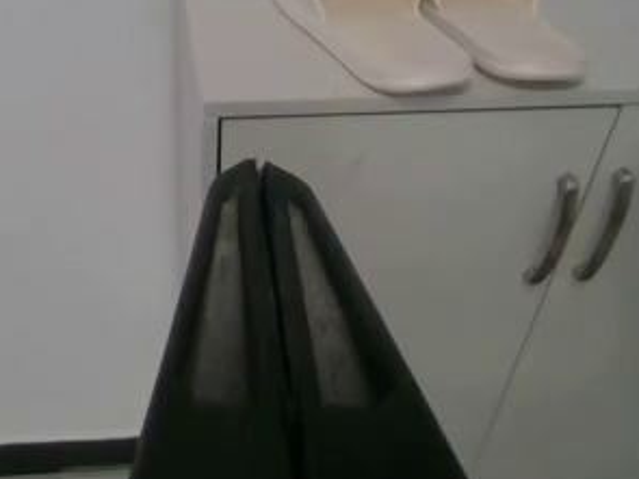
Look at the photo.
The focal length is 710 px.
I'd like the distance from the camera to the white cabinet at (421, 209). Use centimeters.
46.7 cm
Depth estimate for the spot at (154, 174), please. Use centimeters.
72.3 cm
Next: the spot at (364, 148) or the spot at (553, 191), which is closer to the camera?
the spot at (364, 148)
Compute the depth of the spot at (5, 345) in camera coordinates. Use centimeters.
81.7 cm
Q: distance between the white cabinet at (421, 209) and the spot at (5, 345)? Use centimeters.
58.6 cm
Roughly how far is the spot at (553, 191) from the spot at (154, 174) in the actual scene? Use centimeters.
40.0 cm
